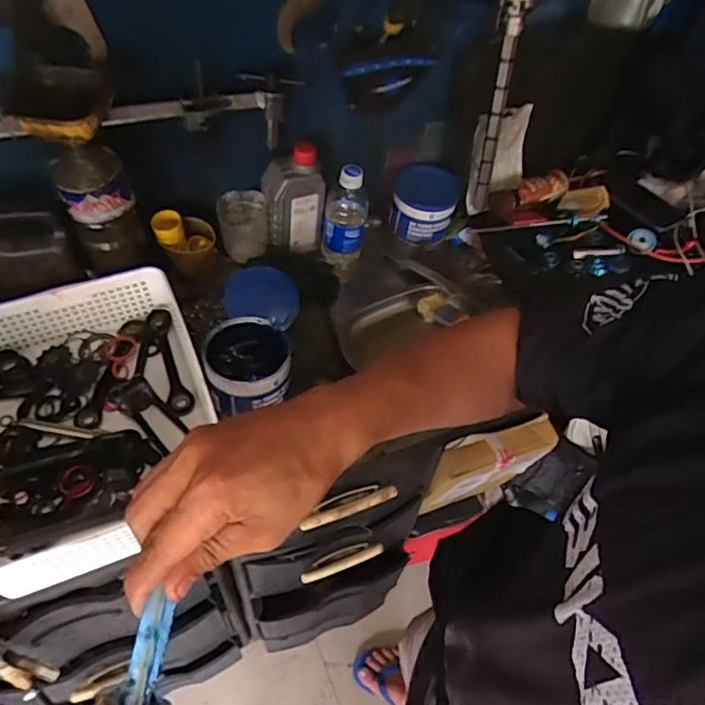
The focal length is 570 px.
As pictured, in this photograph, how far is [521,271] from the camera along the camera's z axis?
0.84 meters

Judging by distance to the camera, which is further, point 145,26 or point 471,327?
point 145,26

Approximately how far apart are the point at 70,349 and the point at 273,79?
418mm

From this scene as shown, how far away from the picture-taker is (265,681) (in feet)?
4.12

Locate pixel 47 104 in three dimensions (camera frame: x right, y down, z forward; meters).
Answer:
(-0.311, -0.253, 0.576)

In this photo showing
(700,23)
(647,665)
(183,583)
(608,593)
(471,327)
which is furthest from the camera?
(700,23)

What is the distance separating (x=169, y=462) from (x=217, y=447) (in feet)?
0.11

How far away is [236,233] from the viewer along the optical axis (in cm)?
82.3

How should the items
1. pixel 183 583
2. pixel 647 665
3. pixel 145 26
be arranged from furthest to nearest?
pixel 145 26 → pixel 183 583 → pixel 647 665

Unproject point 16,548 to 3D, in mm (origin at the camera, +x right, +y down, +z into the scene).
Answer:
(-324, 189, 545)

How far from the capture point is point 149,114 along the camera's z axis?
659mm

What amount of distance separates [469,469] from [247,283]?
54.6 cm

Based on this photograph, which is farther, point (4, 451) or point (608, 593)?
point (4, 451)

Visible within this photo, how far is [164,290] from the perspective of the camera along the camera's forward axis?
72.4cm

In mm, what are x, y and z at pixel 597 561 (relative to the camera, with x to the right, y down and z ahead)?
(118, 101, 273)

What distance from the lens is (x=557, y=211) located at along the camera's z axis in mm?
905

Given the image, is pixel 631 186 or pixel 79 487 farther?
pixel 631 186

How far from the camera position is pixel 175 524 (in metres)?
0.30

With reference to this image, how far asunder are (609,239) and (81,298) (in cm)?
75.8

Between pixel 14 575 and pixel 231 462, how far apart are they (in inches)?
14.01

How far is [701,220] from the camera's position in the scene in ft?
2.95

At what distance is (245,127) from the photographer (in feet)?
2.32

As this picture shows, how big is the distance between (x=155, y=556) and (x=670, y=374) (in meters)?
0.28
